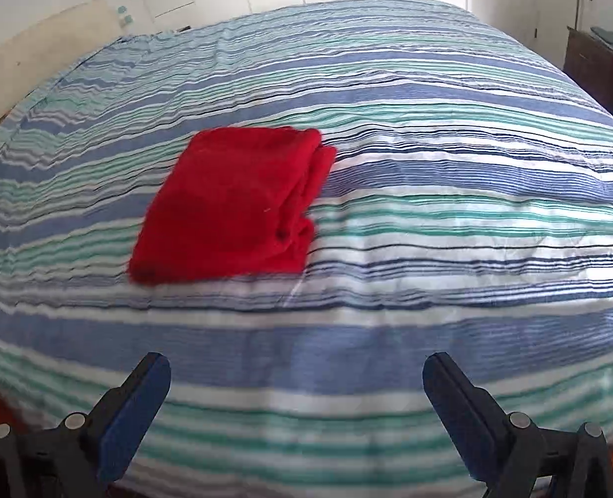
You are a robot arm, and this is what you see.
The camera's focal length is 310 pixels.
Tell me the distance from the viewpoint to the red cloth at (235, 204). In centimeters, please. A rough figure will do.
24 centimeters

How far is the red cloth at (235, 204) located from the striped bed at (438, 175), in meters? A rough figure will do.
0.20 meters

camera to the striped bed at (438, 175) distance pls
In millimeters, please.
278 millimeters

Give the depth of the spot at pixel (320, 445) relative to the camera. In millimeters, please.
146 millimeters

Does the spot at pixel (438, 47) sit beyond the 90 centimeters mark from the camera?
no

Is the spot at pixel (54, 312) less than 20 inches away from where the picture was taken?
yes

